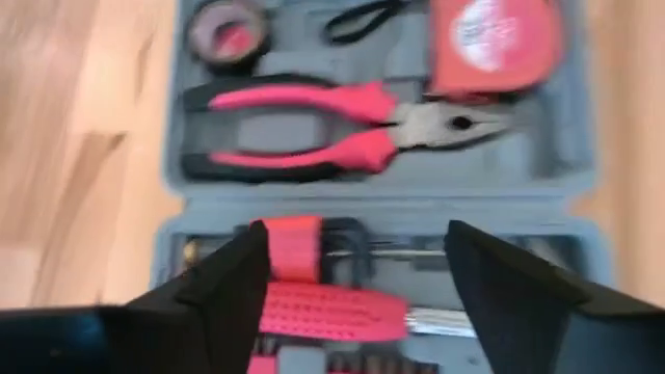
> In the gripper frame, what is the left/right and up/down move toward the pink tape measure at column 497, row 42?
7.6 cm right, then 6.6 cm up
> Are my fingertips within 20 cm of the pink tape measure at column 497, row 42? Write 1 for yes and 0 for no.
1
